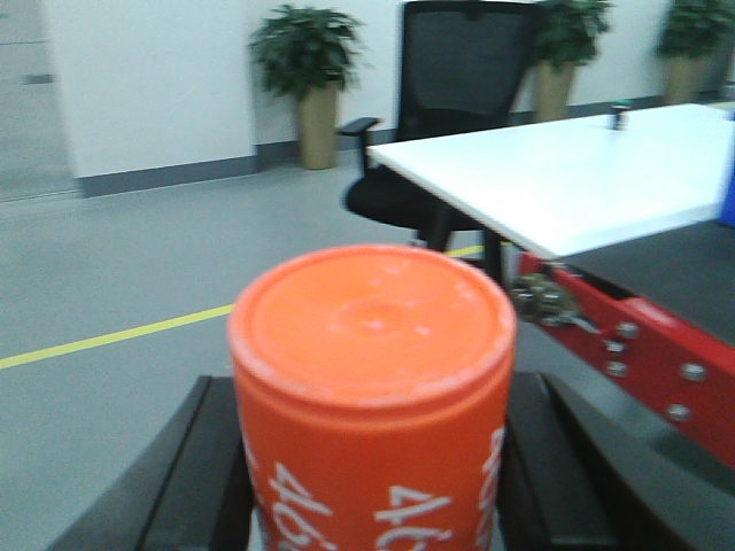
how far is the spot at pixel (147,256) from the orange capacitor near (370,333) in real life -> 9.3 ft
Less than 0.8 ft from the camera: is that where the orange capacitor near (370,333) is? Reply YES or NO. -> YES
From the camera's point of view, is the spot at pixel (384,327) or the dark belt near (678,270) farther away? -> The dark belt near (678,270)
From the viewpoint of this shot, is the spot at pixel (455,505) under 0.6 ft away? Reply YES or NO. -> YES
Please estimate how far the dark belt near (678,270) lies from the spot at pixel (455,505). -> 2.5 ft
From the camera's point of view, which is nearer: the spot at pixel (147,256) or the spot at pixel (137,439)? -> The spot at pixel (137,439)
